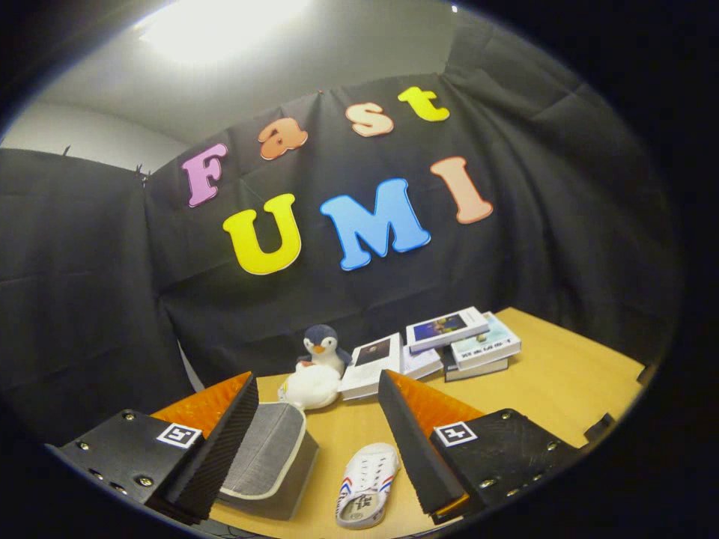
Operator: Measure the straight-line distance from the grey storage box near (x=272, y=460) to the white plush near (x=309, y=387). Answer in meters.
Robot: 0.317 meters.
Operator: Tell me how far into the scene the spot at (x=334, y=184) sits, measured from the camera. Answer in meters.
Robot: 0.913 meters.
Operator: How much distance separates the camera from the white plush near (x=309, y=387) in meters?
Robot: 0.540 meters.
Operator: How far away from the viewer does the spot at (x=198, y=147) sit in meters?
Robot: 0.934 meters.
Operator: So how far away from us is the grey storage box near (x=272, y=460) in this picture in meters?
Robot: 0.225 meters.
